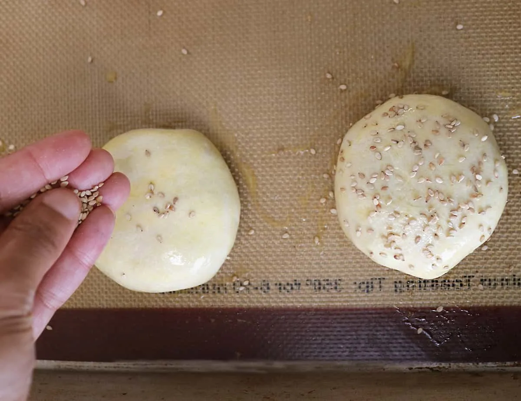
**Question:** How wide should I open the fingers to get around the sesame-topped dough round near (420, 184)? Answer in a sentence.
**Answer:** The sesame-topped dough round near (420, 184) measures 0.083 meters across.

